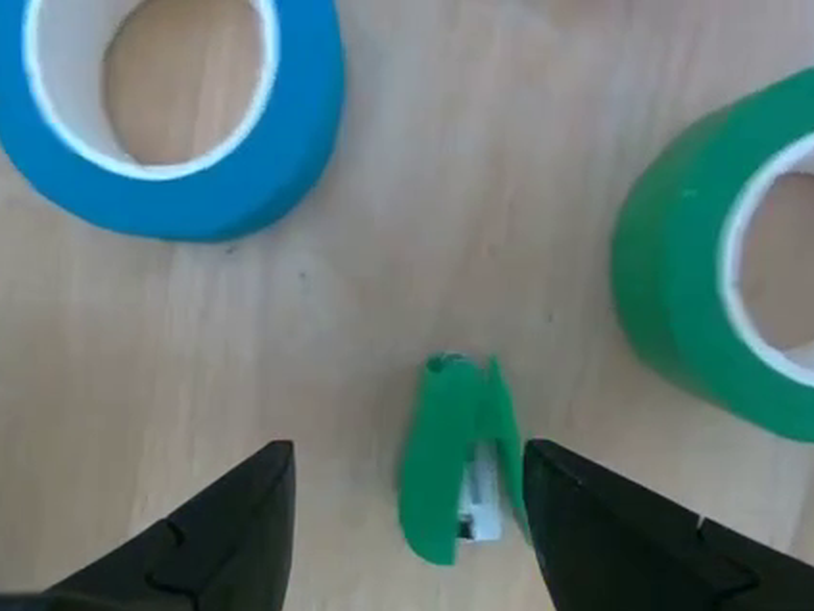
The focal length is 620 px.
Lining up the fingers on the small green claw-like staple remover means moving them 1.0 cm right and 0.3 cm down.
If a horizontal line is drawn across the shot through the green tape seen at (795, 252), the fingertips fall below it.
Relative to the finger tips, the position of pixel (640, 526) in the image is lower.
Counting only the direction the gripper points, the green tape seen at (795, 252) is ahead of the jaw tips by 2.5 cm.
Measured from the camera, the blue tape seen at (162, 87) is 12.7 cm away.
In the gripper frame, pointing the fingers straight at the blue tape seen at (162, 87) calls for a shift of 4.8 cm left and 6.3 cm up.
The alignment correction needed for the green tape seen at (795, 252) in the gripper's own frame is 7.8 cm right and 3.2 cm up.
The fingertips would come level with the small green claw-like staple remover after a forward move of 0.5 cm.
